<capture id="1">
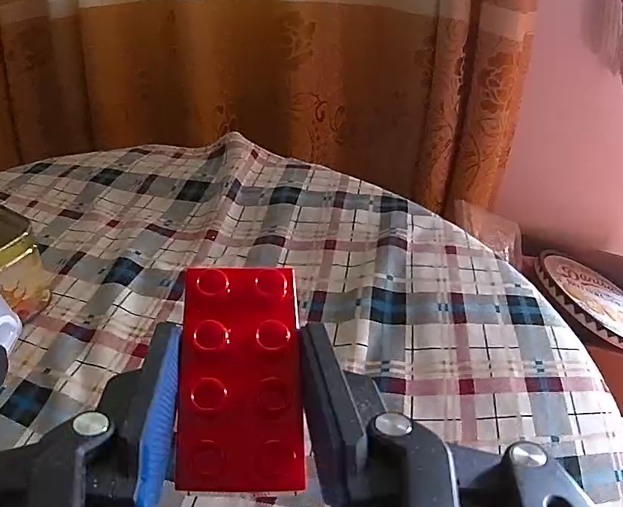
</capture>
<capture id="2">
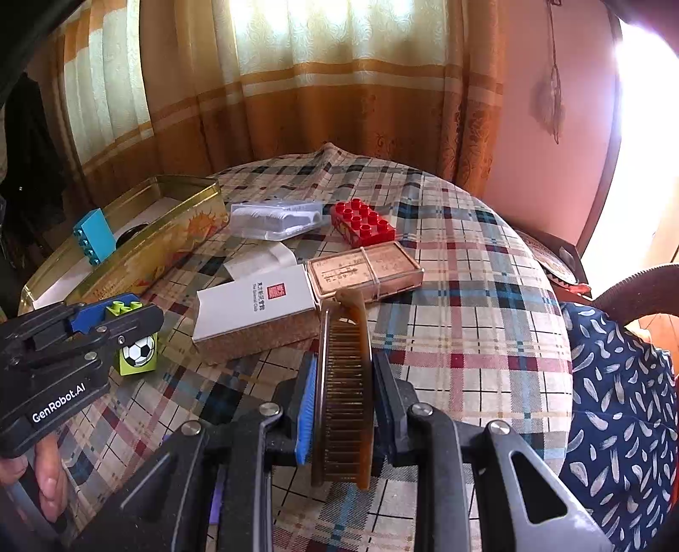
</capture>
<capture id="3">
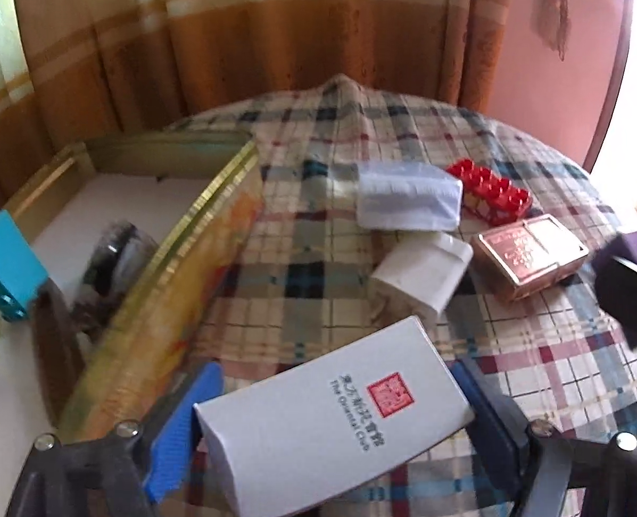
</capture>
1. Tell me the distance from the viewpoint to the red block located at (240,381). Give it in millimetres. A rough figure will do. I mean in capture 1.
110 mm
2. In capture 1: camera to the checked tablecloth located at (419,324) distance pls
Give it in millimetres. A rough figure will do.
241 mm
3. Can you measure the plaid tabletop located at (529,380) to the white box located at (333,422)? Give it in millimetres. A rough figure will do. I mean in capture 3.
103 mm
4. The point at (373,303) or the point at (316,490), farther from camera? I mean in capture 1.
the point at (373,303)
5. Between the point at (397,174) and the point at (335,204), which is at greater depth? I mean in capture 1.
the point at (397,174)
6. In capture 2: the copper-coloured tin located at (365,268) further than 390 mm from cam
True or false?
false
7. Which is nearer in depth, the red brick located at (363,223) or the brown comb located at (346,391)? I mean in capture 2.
the brown comb
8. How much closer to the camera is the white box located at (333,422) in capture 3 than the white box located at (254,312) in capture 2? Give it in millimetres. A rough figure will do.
59 mm
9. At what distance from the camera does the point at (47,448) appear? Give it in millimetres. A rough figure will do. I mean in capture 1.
65 mm
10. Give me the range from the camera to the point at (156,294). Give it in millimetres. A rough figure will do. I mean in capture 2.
195 mm
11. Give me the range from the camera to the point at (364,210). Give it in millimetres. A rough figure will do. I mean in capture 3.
155 mm
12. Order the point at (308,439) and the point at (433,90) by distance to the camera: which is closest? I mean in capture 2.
the point at (308,439)
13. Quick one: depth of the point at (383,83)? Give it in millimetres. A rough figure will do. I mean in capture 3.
578 mm
